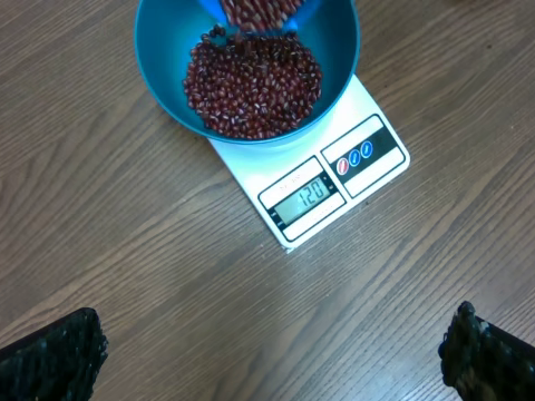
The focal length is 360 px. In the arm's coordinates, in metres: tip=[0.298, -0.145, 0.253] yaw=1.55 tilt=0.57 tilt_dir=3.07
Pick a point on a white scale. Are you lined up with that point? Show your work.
White scale: at (391, 156)
Where the gripper would land: (270, 265)
Offset right in the image: about 0.117 m
Offset up in the image: about 0.108 m
Image right, in the arm's axes = (cos(yaw), sin(yaw)) = (cos(1.55), sin(1.55)) = (0.021, 1.000)
Image up, in the arm's axes = (-sin(yaw), cos(yaw)) = (-1.000, 0.021)
Move = offset right * image right + offset up * image up = 0.117 * (0.021, 1.000) + 0.108 * (-1.000, 0.021) = (-0.106, 0.119) m
Target = tip + move = (0.298, -0.145) + (-0.106, 0.119) = (0.192, -0.026) m
Distance to move = sqrt((-0.106)^2 + 0.119^2) = 0.159 m
Lined up (within 0.02 m)? 0.159 >= 0.02, so no
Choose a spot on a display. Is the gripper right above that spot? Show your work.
Display: at (308, 196)
Where the gripper would land: (270, 265)
Offset right in the image: about 0.035 m
Offset up in the image: about 0.067 m
Image right, in the arm's axes = (cos(yaw), sin(yaw)) = (cos(1.55), sin(1.55)) = (0.021, 1.000)
Image up, in the arm's axes = (-sin(yaw), cos(yaw)) = (-1.000, 0.021)
Move = offset right * image right + offset up * image up = 0.035 * (0.021, 1.000) + 0.067 * (-1.000, 0.021) = (-0.066, 0.036) m
Target = tip + move = (0.298, -0.145) + (-0.066, 0.036) = (0.232, -0.109) m
Distance to move = sqrt((-0.066)^2 + 0.036^2) = 0.075 m
Lined up (within 0.02 m)? 0.075 >= 0.02, so no
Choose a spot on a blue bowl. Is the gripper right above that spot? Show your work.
Blue bowl: at (163, 55)
Where the gripper would land: (270, 265)
Offset right in the image: about -0.092 m
Offset up in the image: about 0.176 m
Image right, in the arm's axes = (cos(yaw), sin(yaw)) = (cos(1.55), sin(1.55)) = (0.021, 1.000)
Image up, in the arm's axes = (-sin(yaw), cos(yaw)) = (-1.000, 0.021)
Move = offset right * image right + offset up * image up = -0.092 * (0.021, 1.000) + 0.176 * (-1.000, 0.021) = (-0.178, -0.088) m
Target = tip + move = (0.298, -0.145) + (-0.178, -0.088) = (0.120, -0.233) m
Distance to move = sqrt((-0.178)^2 + (-0.088)^2) = 0.199 m
Lined up (within 0.02 m)? 0.199 >= 0.02, so no
